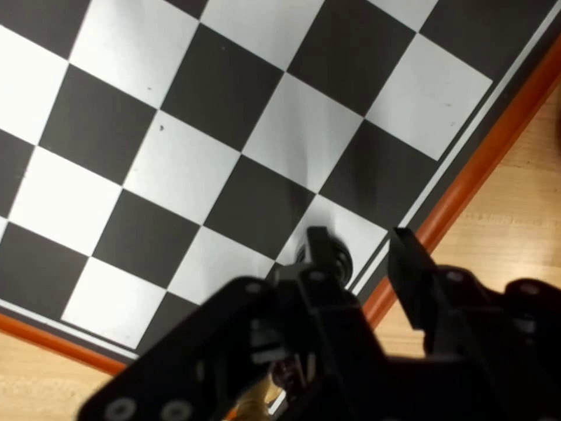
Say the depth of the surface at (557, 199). I'd say 22.0 cm.
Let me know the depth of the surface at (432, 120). The camera is 18.6 cm from the surface at (432, 120).
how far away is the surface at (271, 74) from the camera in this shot It's about 17.9 cm away.
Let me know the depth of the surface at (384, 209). I'd say 20.0 cm.
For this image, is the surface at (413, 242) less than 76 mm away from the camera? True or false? false
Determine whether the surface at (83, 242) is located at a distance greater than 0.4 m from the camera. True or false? false
